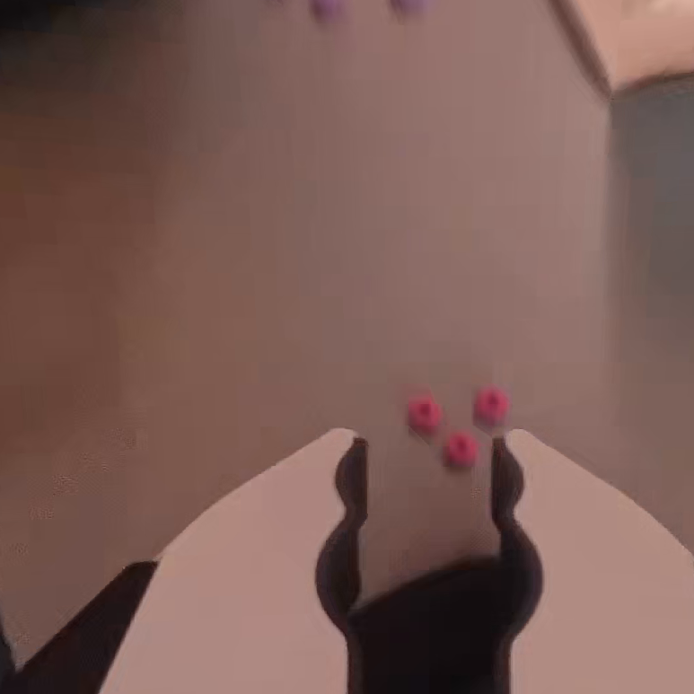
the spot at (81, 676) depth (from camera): 3 inches.
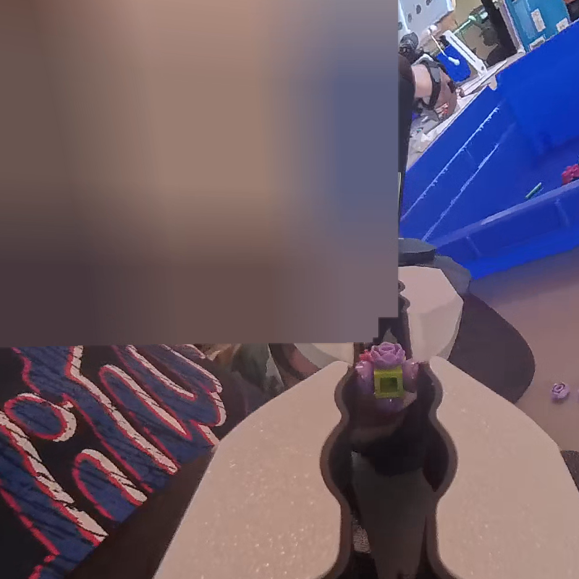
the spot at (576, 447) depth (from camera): 8 inches.
